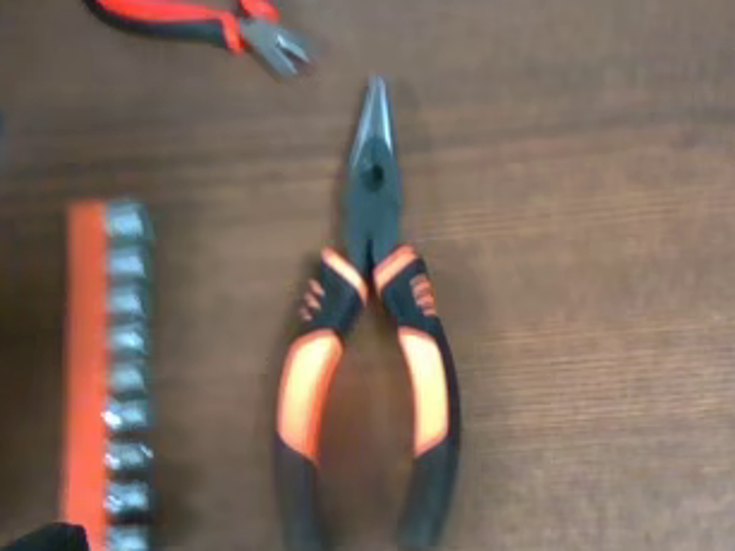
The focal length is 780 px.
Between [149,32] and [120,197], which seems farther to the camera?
[149,32]

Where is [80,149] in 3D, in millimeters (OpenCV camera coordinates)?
(-106, -47, 307)

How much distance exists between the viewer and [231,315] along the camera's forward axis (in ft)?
0.864

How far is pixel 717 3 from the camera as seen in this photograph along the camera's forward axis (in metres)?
0.287

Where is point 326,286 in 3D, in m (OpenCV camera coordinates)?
(-0.011, 0.003, 0.242)

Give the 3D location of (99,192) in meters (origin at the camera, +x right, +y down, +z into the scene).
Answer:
(-0.096, -0.030, 0.296)

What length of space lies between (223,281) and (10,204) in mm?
90

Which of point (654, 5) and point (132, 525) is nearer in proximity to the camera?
point (132, 525)

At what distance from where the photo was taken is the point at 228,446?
9.55 inches

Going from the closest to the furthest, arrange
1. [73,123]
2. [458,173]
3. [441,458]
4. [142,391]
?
[441,458] < [142,391] < [458,173] < [73,123]

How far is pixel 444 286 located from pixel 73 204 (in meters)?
0.140

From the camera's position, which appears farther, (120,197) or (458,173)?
(120,197)

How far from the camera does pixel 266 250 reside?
272 millimetres

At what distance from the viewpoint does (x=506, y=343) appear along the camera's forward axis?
0.240 m

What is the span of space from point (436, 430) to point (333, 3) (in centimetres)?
18.9

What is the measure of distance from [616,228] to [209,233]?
0.140m

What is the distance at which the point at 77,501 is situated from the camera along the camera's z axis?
0.228 m

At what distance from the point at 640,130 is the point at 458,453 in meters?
0.134

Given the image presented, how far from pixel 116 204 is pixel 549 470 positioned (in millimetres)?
166

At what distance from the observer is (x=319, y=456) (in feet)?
0.773

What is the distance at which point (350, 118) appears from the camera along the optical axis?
291 millimetres

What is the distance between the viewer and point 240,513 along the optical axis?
0.763ft

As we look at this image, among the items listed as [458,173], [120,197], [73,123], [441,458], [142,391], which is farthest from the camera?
[73,123]
